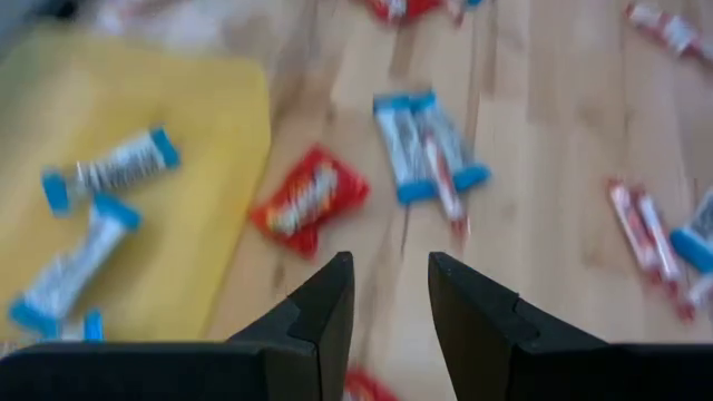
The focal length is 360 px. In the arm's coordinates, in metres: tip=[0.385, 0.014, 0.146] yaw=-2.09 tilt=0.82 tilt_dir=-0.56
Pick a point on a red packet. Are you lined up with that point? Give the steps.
Red packet: pixel (310, 201)
Going straight down, the gripper lands at: (366, 331)
Offset right in the picture ≈ -0.041 m
Offset up in the picture ≈ 0.088 m
Picture right, in the arm's axes = (cos(yaw), sin(yaw)) = (cos(-2.09), sin(-2.09)) = (-0.496, -0.868)
Picture up, in the arm's axes = (-sin(yaw), cos(yaw)) = (0.868, -0.496)
Move = offset right · picture right + offset up · picture up = -0.041 · (-0.496, -0.868) + 0.088 · (0.868, -0.496) = (0.097, -0.008) m
New position = tip + move = (0.385, 0.014) + (0.097, -0.008) = (0.482, 0.006) m
Length of the move = √(0.097² + (-0.008)²) = 0.097 m
Lined up (within 0.02 m)? 0.097 ≥ 0.02, so no
